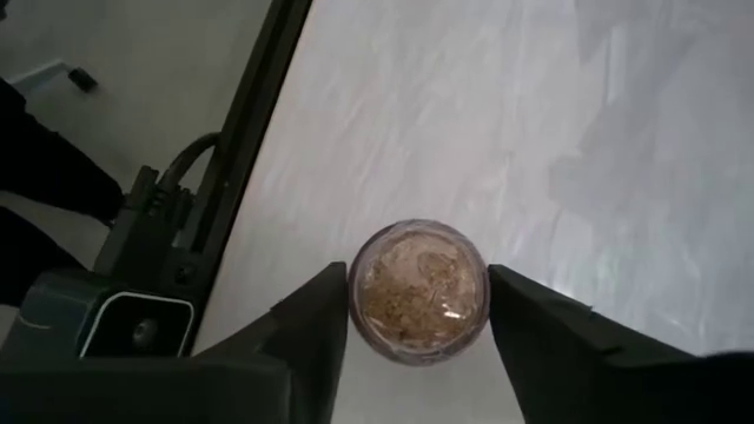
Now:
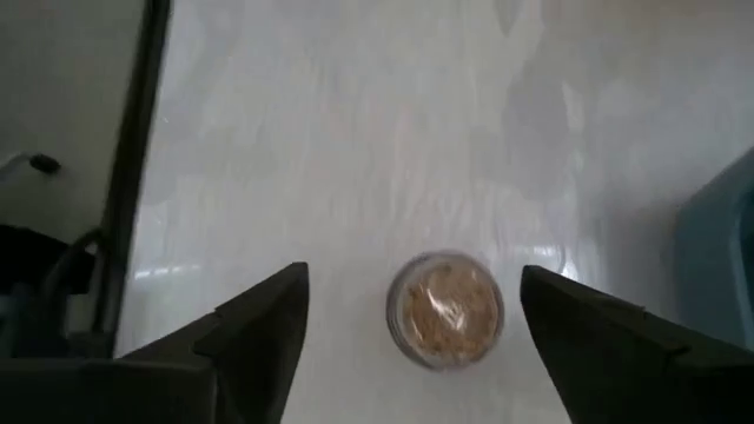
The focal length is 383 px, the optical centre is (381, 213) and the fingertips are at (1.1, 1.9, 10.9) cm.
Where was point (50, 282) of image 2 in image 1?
[167, 179]
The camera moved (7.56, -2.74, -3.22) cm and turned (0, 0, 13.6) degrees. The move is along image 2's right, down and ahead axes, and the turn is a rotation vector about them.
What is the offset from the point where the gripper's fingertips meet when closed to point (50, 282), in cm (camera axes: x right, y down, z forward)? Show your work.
Same point in image 1: (167, 179)
Lens distortion: small
Without the rotation = (167, 179) rotated by (0, 0, -13.6) degrees = (165, 230)
Disparity in x = 165 − 50 = 115 px
Pixels from centre = 165 − 381 = -216 px
Depth = (focal length × move right − pixels from centre × move ahead) / disparity = (383 × 7.56 − (-216) × (-3.22)) / 115 = (2895.48 − 695.52) / 115 = 2199.96 / 115 = 19.1 cm
Right of the camera ≈ -16.8 cm
Down from the camera ≈ 3.5 cm
From the fingertips = (right, down, depth) − fingertips = (-16.8, 3.5, 19.1) − (1.1, 1.9, 10.9) = (-17.9, 1.6, 8.2) cm
Would closing now pinch that exact spot? no
